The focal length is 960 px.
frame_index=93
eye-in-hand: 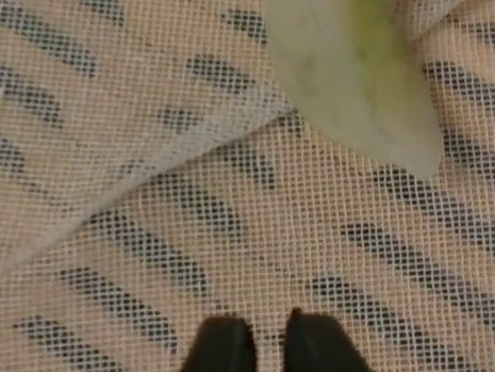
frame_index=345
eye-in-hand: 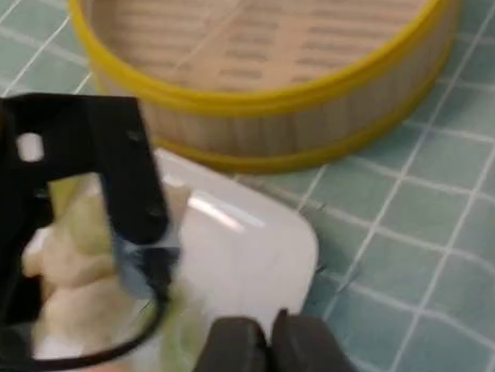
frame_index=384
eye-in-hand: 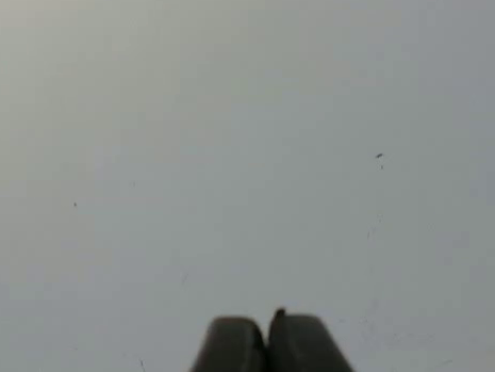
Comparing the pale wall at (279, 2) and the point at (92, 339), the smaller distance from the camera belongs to the pale wall at (279, 2).
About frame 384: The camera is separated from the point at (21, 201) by 76.8 cm.
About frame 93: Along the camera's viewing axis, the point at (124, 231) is 21.9 cm out.
